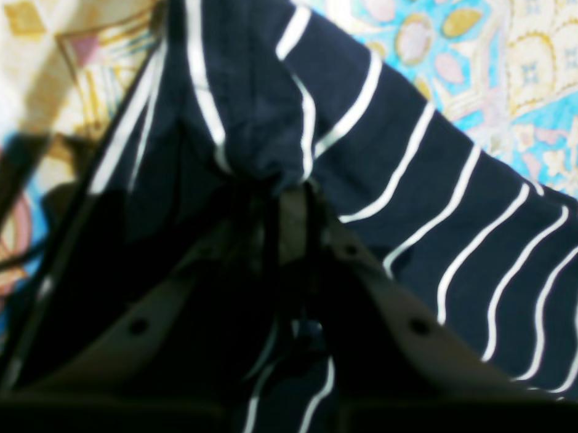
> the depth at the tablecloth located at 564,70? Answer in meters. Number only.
0.145
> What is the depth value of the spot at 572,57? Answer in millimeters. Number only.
145
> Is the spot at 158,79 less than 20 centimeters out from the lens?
yes
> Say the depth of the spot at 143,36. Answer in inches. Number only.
3.5
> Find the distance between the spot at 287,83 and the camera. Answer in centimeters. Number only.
10.0
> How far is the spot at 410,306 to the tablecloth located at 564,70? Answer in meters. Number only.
0.146
